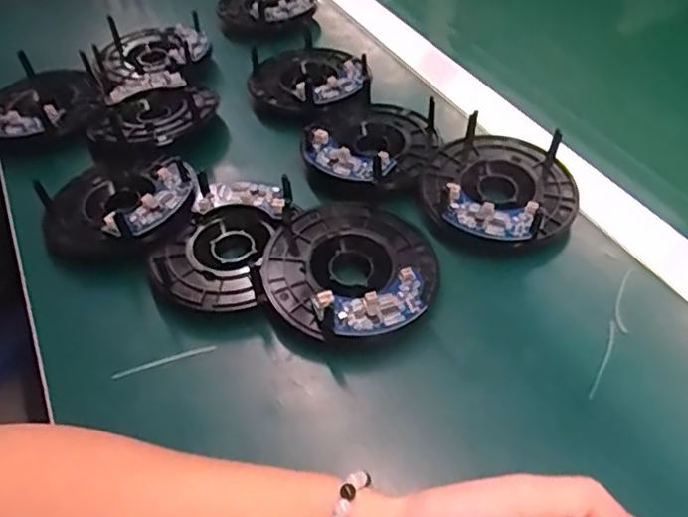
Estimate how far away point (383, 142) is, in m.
0.436
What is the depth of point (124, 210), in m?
0.395
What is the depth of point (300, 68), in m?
0.504
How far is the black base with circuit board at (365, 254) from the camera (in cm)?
36.8
